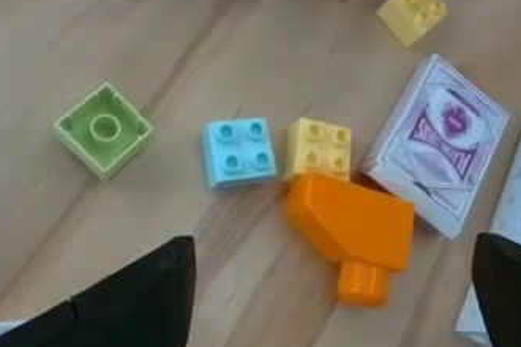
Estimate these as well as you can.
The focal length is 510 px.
Which direction, left or right, would the playing card @ x=441, y=139 need to go to end up on the other side of the yellow block @ x=319, y=145 as seen by the camera?

left

Would the centre of the photo get closer to the orange block @ x=354, y=227 if the orange block @ x=354, y=227 were nudged slightly leftward?

yes

Which way would a fan aimed from the playing card @ x=441, y=139 at the orange block @ x=354, y=227 push the air, right or left as seen by the camera?

left

